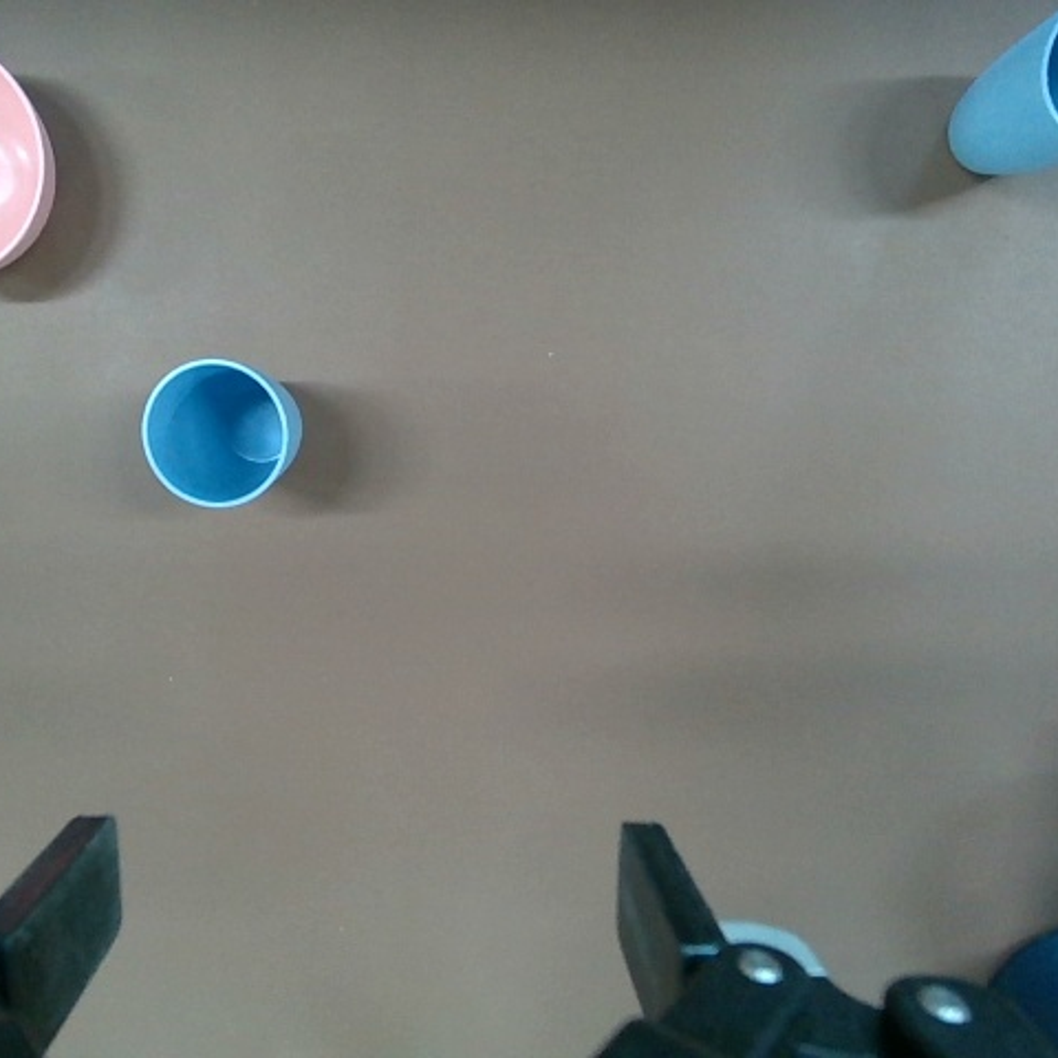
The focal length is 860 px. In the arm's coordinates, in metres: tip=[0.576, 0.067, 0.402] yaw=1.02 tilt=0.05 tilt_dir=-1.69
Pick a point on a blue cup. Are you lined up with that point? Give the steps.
Blue cup: pixel (219, 419)
Going straight down, the gripper lands at: (437, 539)
Error right in the picture ≈ -0.137 m
Error up in the picture ≈ 0.081 m
Picture right, in the arm's axes = (cos(yaw), sin(yaw)) = (cos(1.02), sin(1.02)) = (0.523, 0.852)
Picture up, in the arm's axes = (-sin(yaw), cos(yaw)) = (-0.852, 0.523)
Move = error right × picture right + error up × picture up = -0.137 × (0.523, 0.852) + 0.081 × (-0.852, 0.523) = (-0.141, -0.074) m
Target = tip + move = (0.576, 0.067) + (-0.141, -0.074) = (0.435, -0.007) m
Length of the move = √((-0.141)² + (-0.074)²) = 0.159 m
Lined up (within 0.02 m)? 0.159 ≥ 0.02, so no
